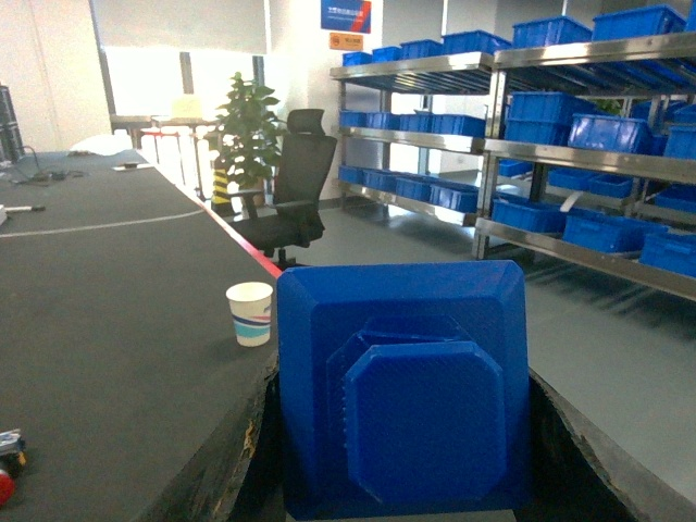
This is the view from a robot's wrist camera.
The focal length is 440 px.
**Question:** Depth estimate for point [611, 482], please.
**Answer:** 6.0 cm

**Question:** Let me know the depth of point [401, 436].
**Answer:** 7.0 cm

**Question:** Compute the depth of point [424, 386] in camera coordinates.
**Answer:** 6.8 cm

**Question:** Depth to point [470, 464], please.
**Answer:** 7.3 cm

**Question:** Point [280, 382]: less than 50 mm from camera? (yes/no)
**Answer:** no

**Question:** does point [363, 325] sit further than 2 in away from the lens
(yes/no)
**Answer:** yes

